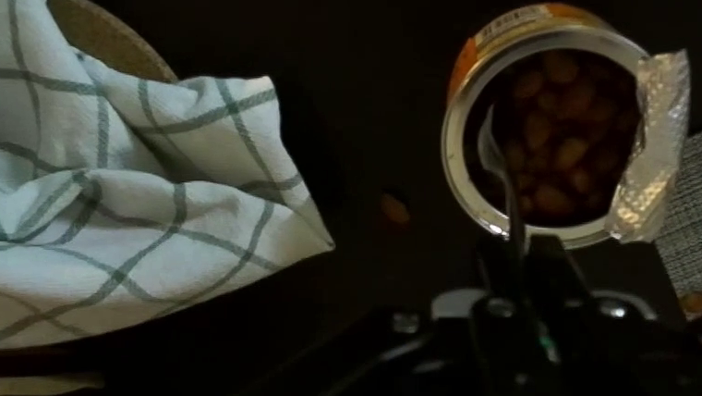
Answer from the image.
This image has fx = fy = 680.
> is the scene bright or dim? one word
Dim
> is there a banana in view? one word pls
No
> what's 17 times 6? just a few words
It's 102
> Work out how far the checked towel seen at 101,124 is from the camera's viewpoint. Measure in inches.
12
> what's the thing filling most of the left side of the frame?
It's a white cloth with a green-grey check pattern.
